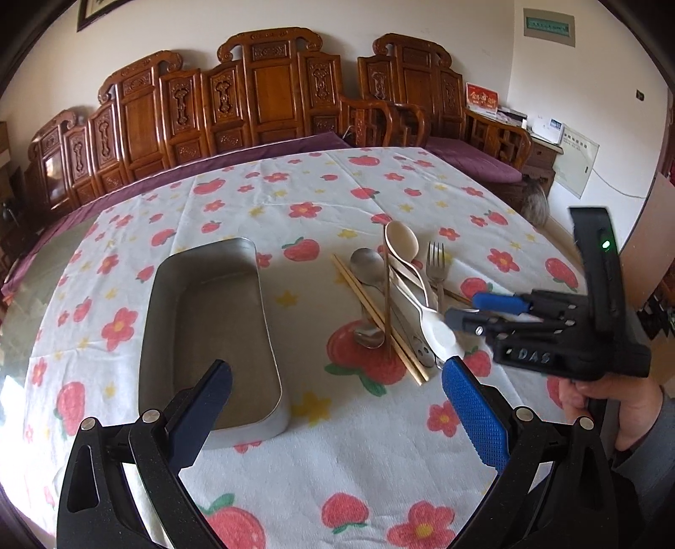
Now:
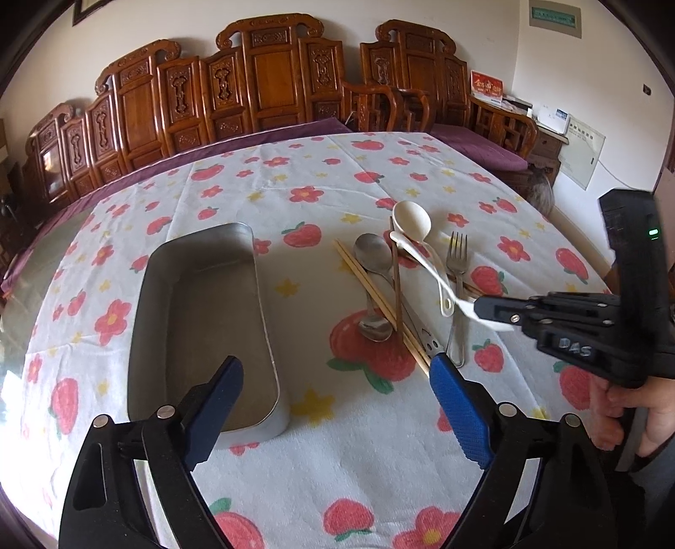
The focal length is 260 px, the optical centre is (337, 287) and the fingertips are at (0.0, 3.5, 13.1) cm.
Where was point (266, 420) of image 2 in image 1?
[267, 420]
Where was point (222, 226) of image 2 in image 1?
[226, 241]
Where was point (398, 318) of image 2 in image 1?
[388, 327]
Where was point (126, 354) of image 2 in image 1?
[135, 359]
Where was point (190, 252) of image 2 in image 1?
[195, 265]
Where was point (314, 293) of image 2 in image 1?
[313, 304]
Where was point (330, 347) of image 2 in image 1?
[327, 353]
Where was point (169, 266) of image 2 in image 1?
[175, 277]
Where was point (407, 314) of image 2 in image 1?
[399, 323]
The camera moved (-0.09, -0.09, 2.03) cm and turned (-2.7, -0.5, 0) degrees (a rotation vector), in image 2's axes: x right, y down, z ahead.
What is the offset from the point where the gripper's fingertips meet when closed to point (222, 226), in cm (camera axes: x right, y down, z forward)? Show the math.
Same point in image 1: (226, 241)
Lens distortion: small
Without the rotation = (226, 241) rotated by (2.7, 0.5, 0) degrees = (228, 228)
Shift in x = 228 - 222 = 6 px, too small to triangulate
Depth: about 25.4 cm
Right of the camera: about -12.3 cm
Down from the camera: about -6.5 cm
Offset = (right, down, depth) - fingertips = (-12.3, -6.5, 25.4) - (0.0, 3.5, 13.1) = (-12.3, -10.0, 12.3) cm
Between the fingers? no
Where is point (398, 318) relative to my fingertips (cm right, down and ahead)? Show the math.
Same point in image 1: (388, 327)
Lens distortion: small
Without the rotation = (388, 327) rotated by (2.7, 0.5, 0) degrees = (390, 315)
Shift in x = 390 - 398 = -8 px, too small to triangulate
Depth: about 24.2 cm
Right of the camera: about 5.9 cm
Down from the camera: about 2.9 cm
Offset = (right, down, depth) - fingertips = (5.9, 2.9, 24.2) - (0.0, 3.5, 13.1) = (5.9, -0.6, 11.1) cm
Between the fingers? no
